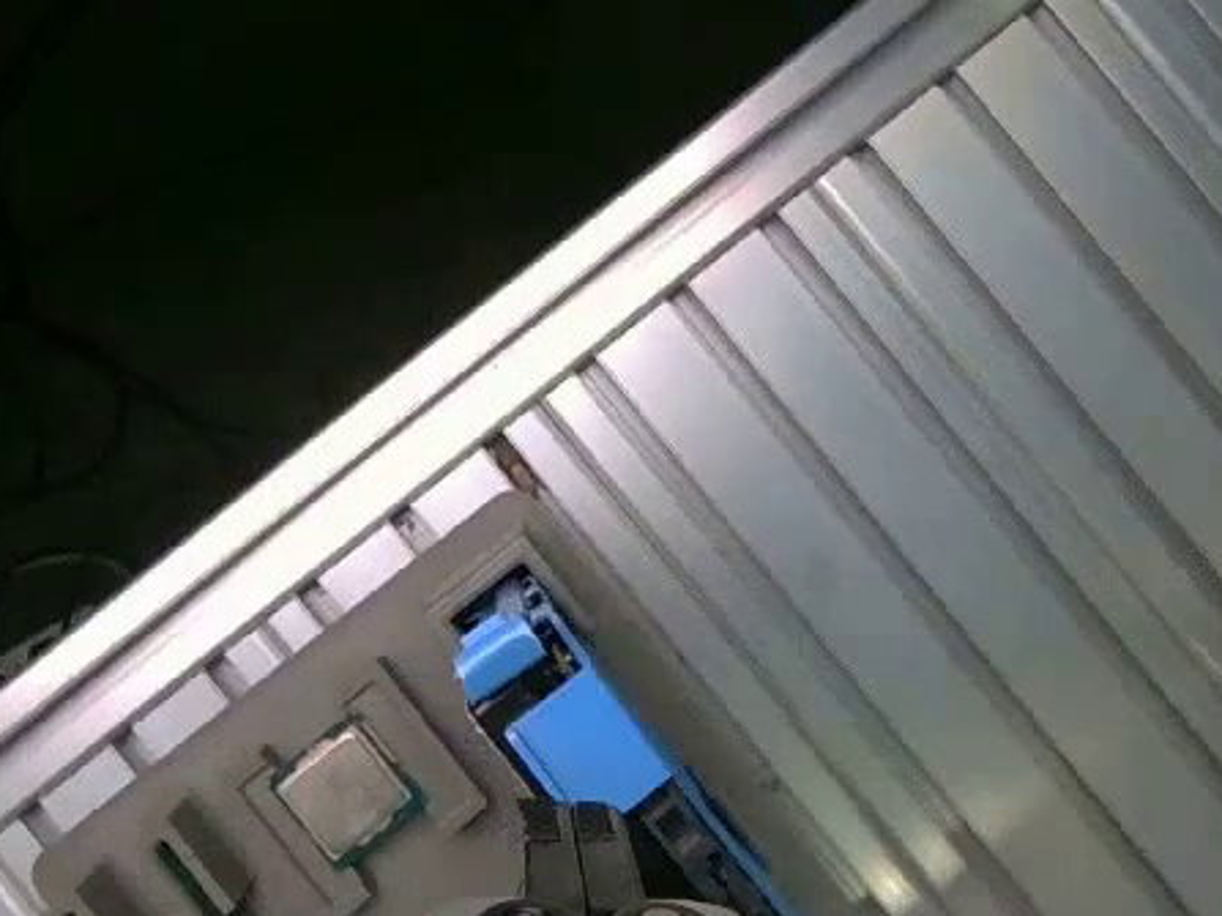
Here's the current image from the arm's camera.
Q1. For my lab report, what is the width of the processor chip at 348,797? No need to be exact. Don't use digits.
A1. Three centimetres.

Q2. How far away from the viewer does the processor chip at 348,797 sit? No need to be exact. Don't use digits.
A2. Thirty-four centimetres.

